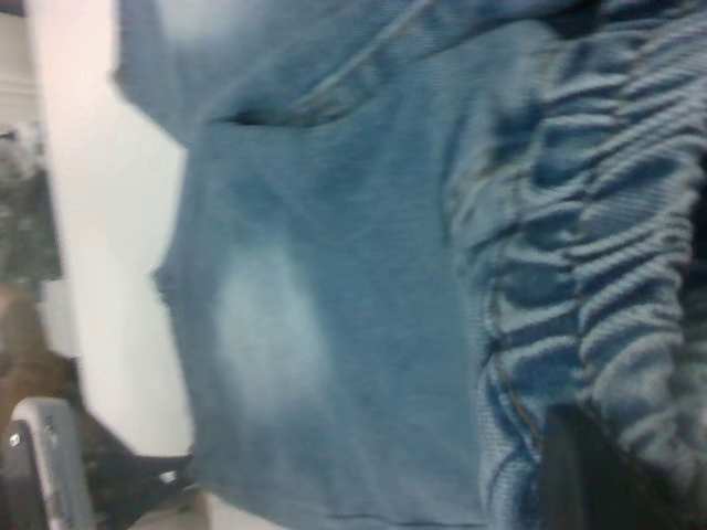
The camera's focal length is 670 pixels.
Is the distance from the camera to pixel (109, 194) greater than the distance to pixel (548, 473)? yes
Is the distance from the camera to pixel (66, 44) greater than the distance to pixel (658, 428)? yes
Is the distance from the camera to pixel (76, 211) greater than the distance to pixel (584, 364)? yes
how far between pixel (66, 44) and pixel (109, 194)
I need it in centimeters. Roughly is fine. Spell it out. seventeen centimetres
